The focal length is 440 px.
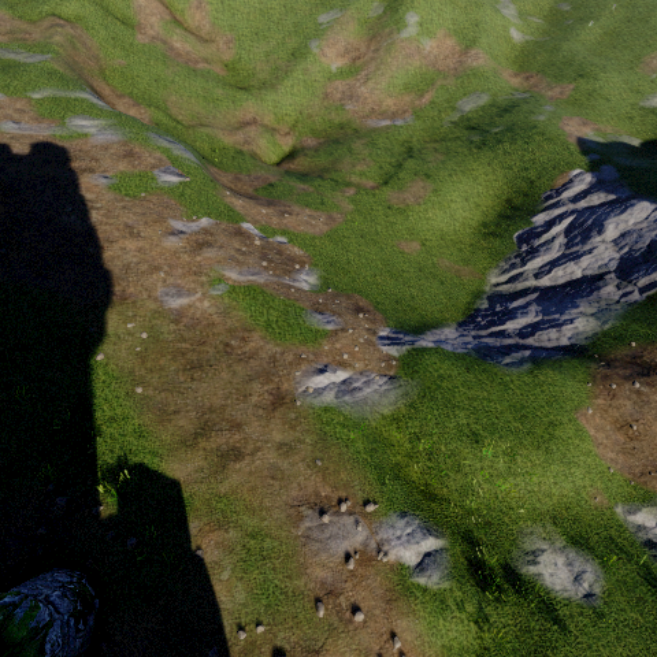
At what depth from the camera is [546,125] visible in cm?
3718

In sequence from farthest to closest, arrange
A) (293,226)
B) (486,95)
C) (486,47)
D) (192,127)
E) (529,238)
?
(486,47) → (486,95) → (192,127) → (529,238) → (293,226)

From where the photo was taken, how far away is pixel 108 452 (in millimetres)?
15213

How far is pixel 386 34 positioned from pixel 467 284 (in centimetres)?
3222

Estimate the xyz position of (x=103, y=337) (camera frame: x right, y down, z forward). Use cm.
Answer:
(-906, 29, 1795)

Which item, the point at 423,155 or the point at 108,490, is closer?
the point at 108,490

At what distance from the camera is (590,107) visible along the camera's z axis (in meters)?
40.6

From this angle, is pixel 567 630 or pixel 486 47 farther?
pixel 486 47

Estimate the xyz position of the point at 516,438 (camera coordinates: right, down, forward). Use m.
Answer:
(7.67, 4.42, 18.04)

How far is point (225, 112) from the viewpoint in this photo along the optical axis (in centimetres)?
3958

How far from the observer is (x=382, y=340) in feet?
72.8

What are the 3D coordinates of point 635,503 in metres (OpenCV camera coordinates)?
(11.89, 6.68, 17.22)

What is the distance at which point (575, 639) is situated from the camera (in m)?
13.8

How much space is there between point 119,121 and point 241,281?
1577 centimetres

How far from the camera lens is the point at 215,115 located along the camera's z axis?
38.8 meters

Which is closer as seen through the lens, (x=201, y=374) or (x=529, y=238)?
(x=201, y=374)

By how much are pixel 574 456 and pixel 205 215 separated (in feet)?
71.4

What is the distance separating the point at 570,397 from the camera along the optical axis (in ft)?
64.5

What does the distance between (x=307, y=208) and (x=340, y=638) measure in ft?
83.6

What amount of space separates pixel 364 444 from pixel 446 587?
521cm

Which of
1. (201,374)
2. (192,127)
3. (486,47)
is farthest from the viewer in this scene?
(486,47)

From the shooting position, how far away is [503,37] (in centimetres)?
4779

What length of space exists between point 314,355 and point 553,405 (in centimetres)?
1072
